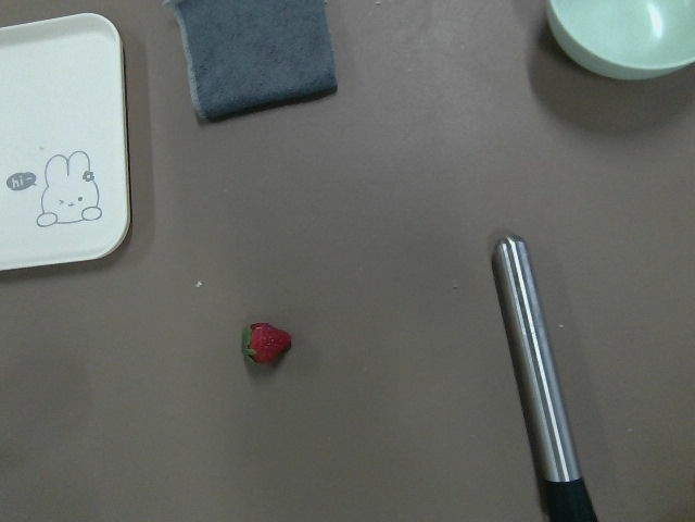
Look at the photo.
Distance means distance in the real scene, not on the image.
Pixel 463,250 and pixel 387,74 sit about 15.8 centimetres from each other.
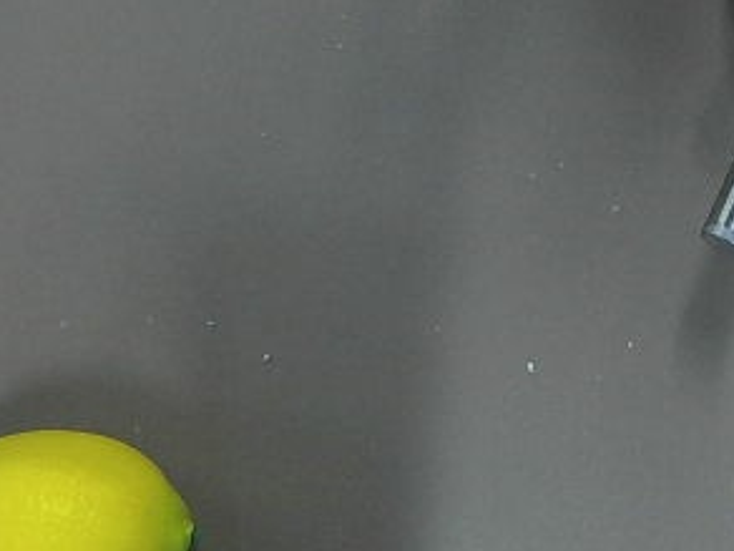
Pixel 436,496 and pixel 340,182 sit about 12.0 centimetres from each other.
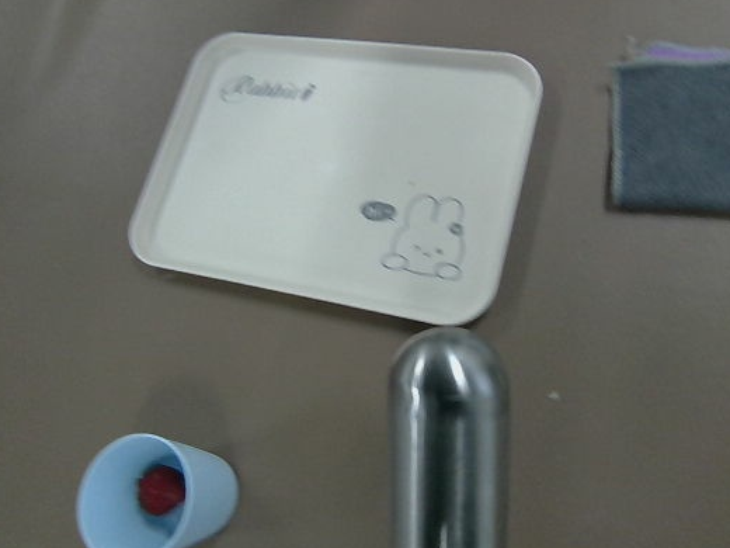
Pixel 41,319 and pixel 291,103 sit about 27.9 centimetres from each other.
